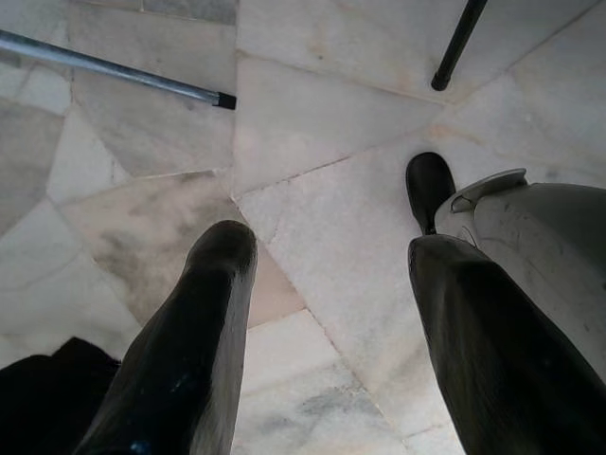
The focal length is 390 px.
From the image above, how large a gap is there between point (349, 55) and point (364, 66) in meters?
0.03

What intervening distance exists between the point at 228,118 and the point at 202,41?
136 mm

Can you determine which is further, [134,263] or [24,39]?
[134,263]

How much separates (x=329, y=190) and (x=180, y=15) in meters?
0.39

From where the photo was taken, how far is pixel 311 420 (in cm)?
70.0

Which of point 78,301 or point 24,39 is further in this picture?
point 78,301

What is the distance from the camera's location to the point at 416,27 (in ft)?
1.90

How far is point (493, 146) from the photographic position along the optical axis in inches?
23.01

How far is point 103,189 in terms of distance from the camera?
70.5 cm

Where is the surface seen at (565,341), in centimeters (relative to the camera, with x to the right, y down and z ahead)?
(4.3, 1.9, 6.2)

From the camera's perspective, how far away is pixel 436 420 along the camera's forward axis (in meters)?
0.66

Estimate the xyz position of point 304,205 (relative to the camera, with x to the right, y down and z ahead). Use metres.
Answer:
(-0.001, -0.038, 0.644)

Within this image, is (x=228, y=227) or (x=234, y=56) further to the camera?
(x=234, y=56)

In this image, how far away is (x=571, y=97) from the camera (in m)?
0.56

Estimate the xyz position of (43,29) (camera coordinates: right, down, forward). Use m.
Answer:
(-0.471, -0.356, 0.682)

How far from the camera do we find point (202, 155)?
662mm

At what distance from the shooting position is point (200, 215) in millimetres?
679

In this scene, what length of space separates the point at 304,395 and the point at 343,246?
28.6 cm

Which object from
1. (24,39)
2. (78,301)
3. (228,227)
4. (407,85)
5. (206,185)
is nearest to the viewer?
(228,227)

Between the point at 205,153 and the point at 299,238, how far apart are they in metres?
0.22

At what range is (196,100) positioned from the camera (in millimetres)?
649

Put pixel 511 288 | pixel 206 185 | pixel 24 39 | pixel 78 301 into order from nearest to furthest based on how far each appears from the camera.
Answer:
1. pixel 511 288
2. pixel 24 39
3. pixel 206 185
4. pixel 78 301

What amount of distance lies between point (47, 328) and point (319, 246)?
0.60m
